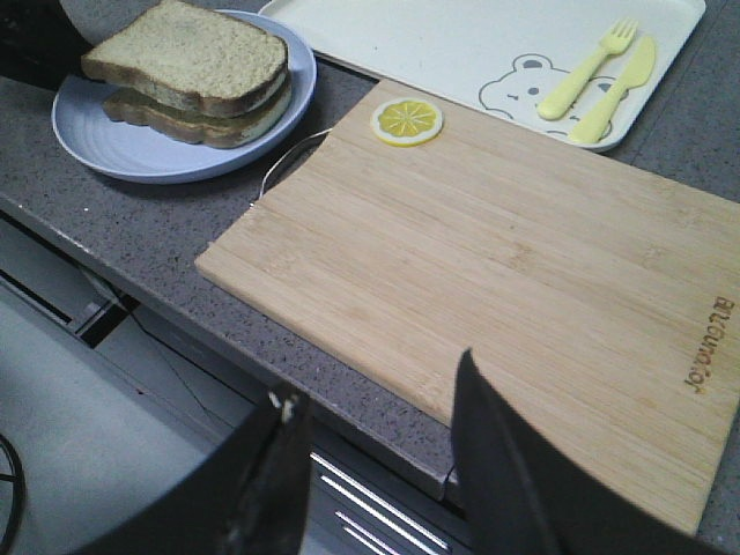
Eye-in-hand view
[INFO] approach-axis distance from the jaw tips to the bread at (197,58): 39.5 cm.
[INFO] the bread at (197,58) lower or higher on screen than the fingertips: Higher.
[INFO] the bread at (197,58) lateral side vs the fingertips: Left.
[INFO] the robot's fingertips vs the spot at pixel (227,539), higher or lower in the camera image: Higher.
